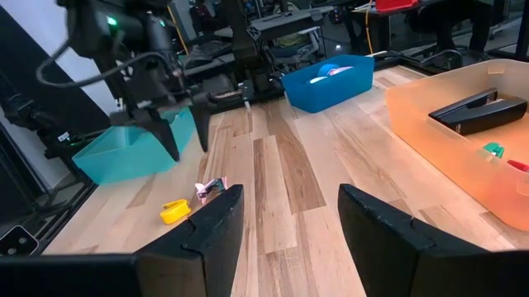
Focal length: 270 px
- How far in front of the end effector tip, along its axis, is the orange bin at (494, 182)?
- ~11.6 cm
- Identify whether the orange bin at (494, 182) is left or right of the gripper in the image.
- right
- Would the black stapler at (480, 112) remain out ahead of the end effector after it moves 10 cm forward? (yes/no)
- yes
- How far to the left or right of where the gripper is pointing is the black stapler at (480, 112)?
- 27.7 cm to the right
